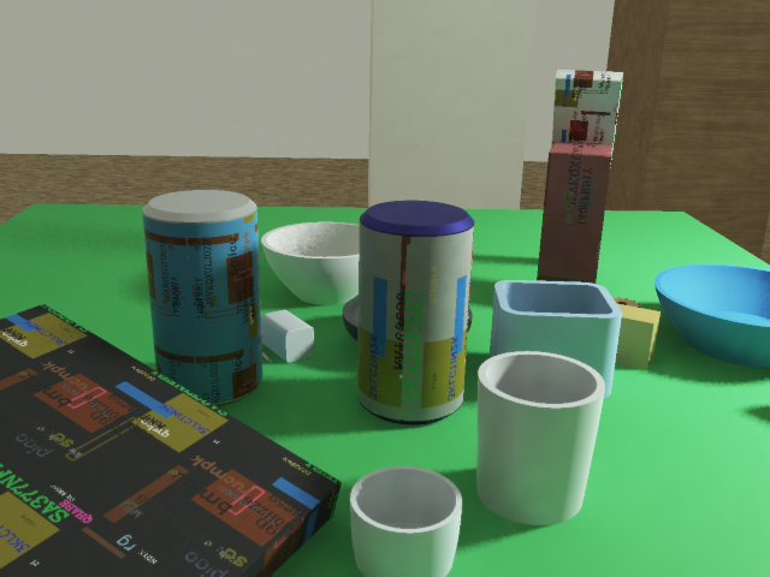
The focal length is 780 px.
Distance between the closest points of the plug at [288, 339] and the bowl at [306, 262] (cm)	4.5
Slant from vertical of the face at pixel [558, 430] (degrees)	3
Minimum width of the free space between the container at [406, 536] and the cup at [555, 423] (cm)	3.0
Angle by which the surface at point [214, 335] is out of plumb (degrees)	0
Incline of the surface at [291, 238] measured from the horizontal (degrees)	72
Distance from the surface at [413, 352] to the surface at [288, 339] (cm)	12.0
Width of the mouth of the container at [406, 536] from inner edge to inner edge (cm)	4.4
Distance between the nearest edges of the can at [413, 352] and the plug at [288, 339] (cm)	5.7
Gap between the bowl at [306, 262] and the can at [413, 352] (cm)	11.1
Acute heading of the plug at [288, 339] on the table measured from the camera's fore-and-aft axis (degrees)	36
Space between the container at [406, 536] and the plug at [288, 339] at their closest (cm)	18.5
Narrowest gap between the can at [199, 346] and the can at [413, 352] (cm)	6.3
